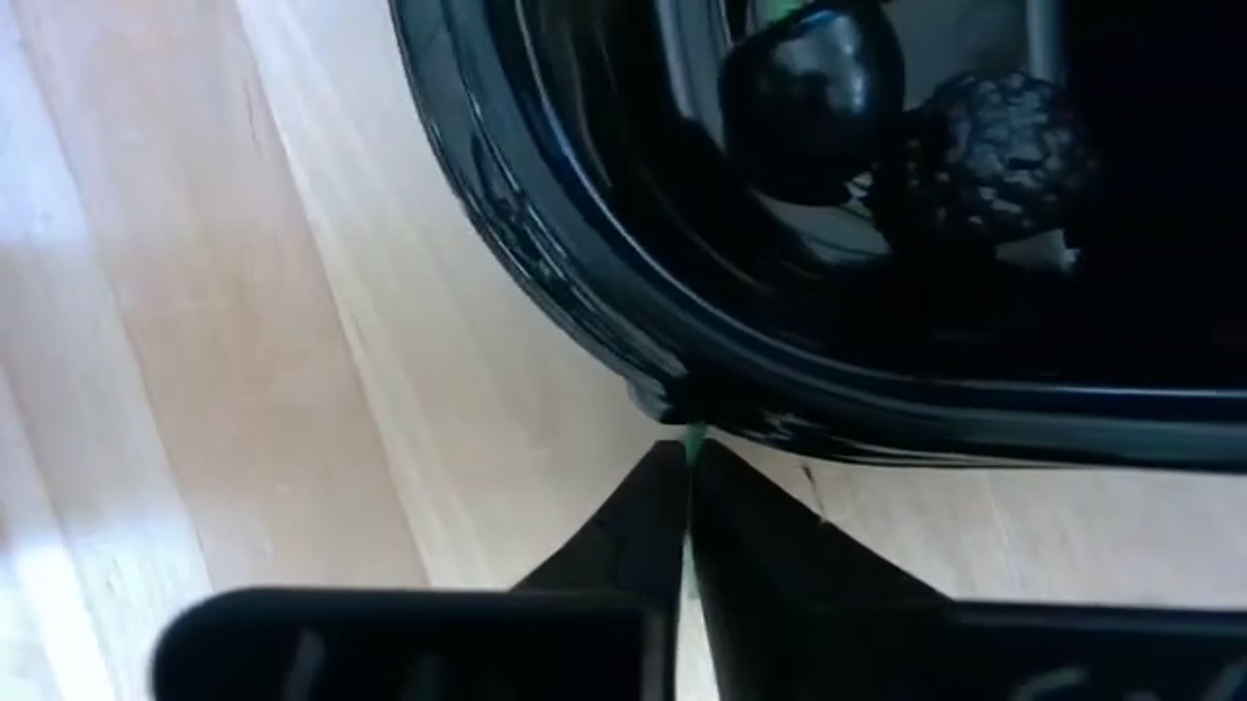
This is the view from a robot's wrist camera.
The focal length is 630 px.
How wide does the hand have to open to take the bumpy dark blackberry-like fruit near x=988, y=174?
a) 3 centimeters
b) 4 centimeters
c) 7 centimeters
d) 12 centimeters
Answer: a)
